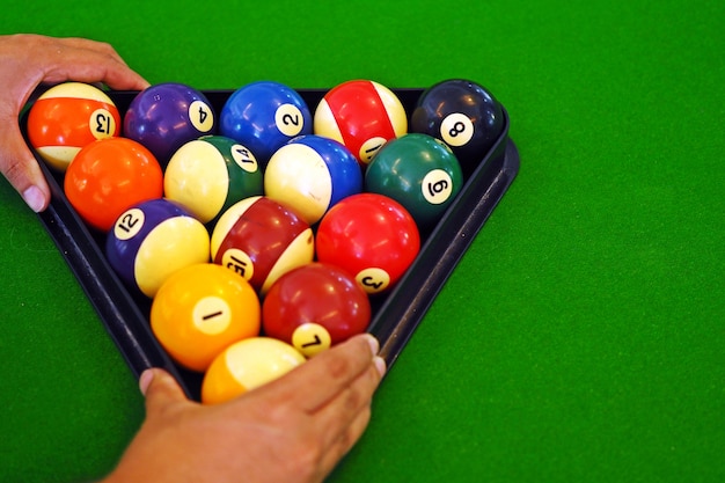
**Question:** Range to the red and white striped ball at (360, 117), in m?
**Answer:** ~0.67m

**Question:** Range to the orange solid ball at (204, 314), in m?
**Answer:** ~0.55m

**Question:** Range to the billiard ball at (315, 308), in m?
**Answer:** ~0.55m

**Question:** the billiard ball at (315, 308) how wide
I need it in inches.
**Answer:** ~2in

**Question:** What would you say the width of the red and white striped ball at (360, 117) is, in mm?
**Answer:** ~59mm

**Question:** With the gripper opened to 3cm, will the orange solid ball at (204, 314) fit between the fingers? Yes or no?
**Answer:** no

